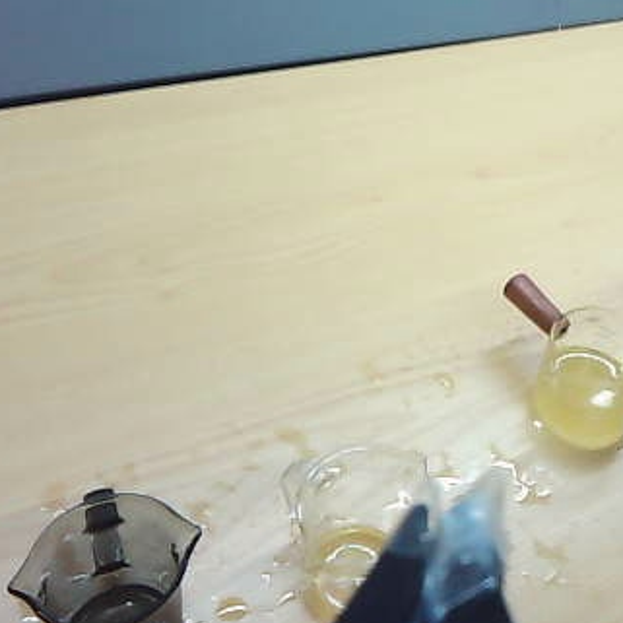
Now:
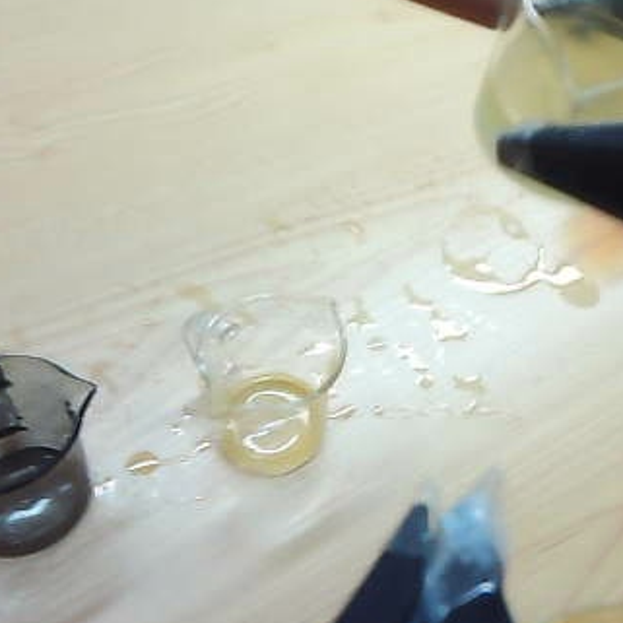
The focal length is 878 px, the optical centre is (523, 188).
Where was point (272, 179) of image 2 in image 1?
[371, 328]
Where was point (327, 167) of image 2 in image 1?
[422, 319]
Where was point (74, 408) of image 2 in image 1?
[179, 550]
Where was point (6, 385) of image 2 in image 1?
[119, 522]
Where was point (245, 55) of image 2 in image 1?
[353, 207]
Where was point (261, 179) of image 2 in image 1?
[360, 327]
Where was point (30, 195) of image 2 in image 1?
[151, 333]
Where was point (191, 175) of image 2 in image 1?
[297, 321]
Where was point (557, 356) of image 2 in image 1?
out of view
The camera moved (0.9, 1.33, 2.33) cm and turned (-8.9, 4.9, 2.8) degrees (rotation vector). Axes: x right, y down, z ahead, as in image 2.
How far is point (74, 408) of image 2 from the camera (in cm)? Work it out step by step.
Match in image 1: (179, 550)
Lens distortion: small
Corrected for the turn = (179, 550) rotated by (8.9, -4.9, -2.8) degrees = (125, 426)
Disparity in x = 125 - 74 = 51 px
Pixels from centre = 125 - 523 = -398 px
Depth = (focal length · move right - pixels from centre · move ahead) / disparity = (878 · 0.9 - (-398) · 2.33) / 51 = (790.2 - (-927.34)) / 51 = 1717.54 / 51 = 33.7 cm
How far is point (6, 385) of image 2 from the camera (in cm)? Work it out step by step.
Match in image 1: (119, 522)
Lens distortion: small
Corrected for the turn = (119, 522) rotated by (8.9, -4.9, -2.8) degrees = (60, 405)
Disparity in x = 60 - 6 = 54 px
Pixels from centre = 60 - 523 = -463 px
Depth = (focal length · move right - pixels from centre · move ahead) / disparity = (878 · 0.9 - (-463) · 2.33) / 54 = (790.2 - (-1078.79)) / 54 = 1868.99 / 54 = 34.6 cm
